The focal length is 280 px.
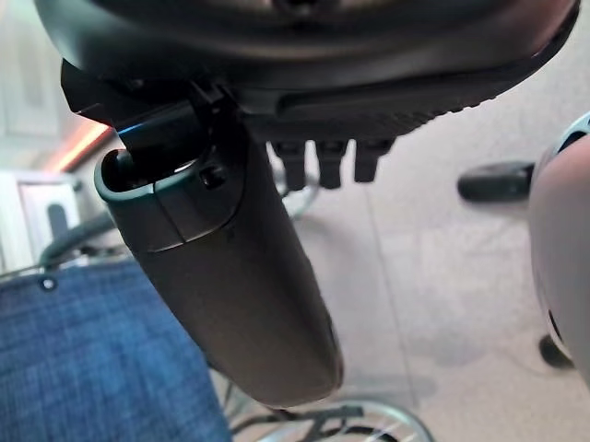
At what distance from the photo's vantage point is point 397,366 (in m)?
0.680

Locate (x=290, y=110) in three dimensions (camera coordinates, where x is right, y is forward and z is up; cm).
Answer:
(-0.1, 6.3, 2.7)

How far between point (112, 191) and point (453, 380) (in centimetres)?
77.2

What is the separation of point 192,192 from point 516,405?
802 millimetres

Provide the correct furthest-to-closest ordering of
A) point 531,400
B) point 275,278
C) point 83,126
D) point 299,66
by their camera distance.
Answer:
point 83,126, point 531,400, point 275,278, point 299,66

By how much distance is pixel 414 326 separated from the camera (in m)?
0.653

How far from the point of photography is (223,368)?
10.3 cm

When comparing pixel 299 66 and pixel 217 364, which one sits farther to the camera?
pixel 217 364

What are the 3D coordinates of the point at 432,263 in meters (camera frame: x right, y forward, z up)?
(0.308, 0.620, -0.075)

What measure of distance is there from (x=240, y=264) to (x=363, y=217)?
62.5 centimetres

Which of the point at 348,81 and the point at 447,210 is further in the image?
the point at 447,210

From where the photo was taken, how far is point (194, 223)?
6.7cm

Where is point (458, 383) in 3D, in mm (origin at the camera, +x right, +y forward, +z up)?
(367, 623, -345)

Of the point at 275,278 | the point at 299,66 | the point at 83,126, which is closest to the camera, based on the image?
the point at 299,66

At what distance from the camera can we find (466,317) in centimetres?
60.5

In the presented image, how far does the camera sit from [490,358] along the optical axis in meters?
0.591

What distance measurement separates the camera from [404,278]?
65.0 cm

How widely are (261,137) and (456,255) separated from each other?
2.093ft

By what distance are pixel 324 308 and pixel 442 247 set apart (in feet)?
1.862

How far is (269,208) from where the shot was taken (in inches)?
2.99

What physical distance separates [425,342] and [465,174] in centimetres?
38.5

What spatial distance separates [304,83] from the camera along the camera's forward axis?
0.056m
